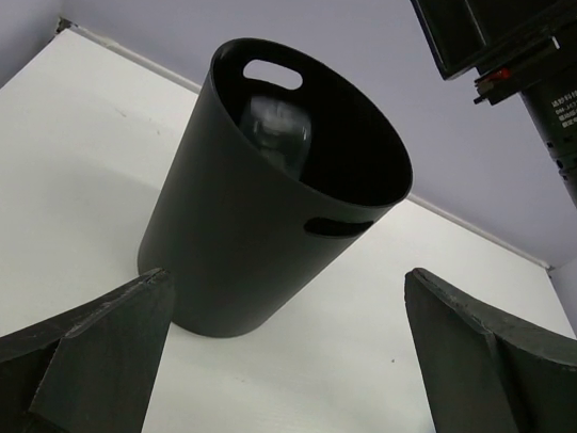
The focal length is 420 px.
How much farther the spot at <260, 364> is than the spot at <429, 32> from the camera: 23 cm.
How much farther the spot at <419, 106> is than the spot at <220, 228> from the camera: 42 cm.
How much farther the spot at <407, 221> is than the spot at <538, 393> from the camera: 74 cm.
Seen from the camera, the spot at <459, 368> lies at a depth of 10 cm.
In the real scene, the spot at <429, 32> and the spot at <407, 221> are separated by 61 cm, point to point.
